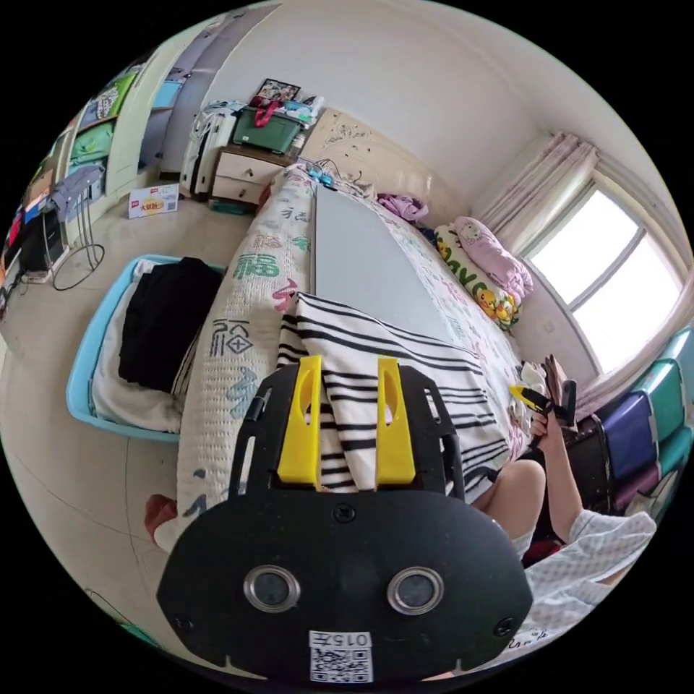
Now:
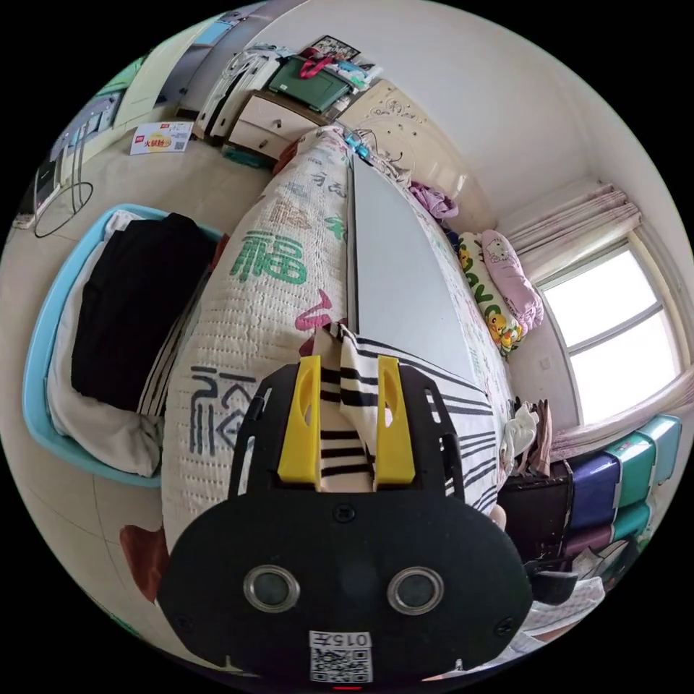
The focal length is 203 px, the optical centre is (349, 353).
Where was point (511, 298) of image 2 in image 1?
[493, 272]
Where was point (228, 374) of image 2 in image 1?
[233, 320]
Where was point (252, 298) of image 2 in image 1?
[246, 285]
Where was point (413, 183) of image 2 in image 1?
[380, 195]
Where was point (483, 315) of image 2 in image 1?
[472, 295]
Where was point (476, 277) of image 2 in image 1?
[457, 263]
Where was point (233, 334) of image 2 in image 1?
[236, 302]
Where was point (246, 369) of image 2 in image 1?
[243, 317]
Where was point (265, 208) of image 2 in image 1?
[249, 240]
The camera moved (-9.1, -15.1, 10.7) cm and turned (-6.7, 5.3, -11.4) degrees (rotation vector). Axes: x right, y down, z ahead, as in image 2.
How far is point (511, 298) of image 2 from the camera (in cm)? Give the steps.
In image 1: (493, 272)
Lens distortion: too large to triangulate
Depth ≈ 120.2 cm
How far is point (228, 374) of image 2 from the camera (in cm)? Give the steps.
In image 1: (233, 320)
Lens distortion: too large to triangulate
Depth ≈ 17.2 cm
